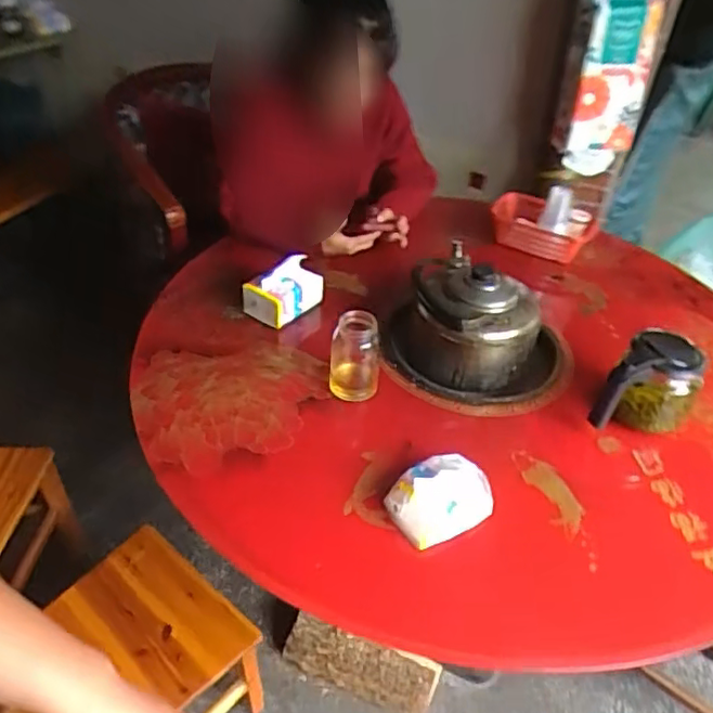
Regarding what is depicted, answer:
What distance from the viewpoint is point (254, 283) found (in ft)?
3.668

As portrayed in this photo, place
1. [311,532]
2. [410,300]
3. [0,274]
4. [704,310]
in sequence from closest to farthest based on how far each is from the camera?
[311,532] < [410,300] < [704,310] < [0,274]

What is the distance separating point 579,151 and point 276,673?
134.9 cm

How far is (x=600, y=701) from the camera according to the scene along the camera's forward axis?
1397 millimetres

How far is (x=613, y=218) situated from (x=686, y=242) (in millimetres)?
235

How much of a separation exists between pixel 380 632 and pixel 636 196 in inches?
72.95

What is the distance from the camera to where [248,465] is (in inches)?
36.93

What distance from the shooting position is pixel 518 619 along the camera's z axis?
797mm

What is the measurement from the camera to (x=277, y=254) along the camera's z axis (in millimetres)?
1262

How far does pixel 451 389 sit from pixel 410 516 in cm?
33.9

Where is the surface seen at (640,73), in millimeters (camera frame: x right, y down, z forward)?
(637, -635, 1479)

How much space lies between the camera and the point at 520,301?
116.1cm

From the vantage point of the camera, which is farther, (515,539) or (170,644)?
(170,644)

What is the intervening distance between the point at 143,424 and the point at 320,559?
36.2 centimetres

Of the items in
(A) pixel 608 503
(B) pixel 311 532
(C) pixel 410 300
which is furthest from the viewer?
(C) pixel 410 300

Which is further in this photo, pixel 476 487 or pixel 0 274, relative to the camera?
pixel 0 274

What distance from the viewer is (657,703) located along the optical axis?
1.402 m

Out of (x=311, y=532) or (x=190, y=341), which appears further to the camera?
(x=190, y=341)

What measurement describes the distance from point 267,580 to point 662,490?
1.974ft

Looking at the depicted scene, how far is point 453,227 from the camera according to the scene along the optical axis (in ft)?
4.893

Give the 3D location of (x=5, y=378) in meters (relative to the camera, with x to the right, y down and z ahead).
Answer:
(-1.005, 0.064, 1.894)

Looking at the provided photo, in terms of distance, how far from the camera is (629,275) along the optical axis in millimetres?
1555

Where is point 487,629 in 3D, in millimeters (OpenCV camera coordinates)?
(154, 322, 780)
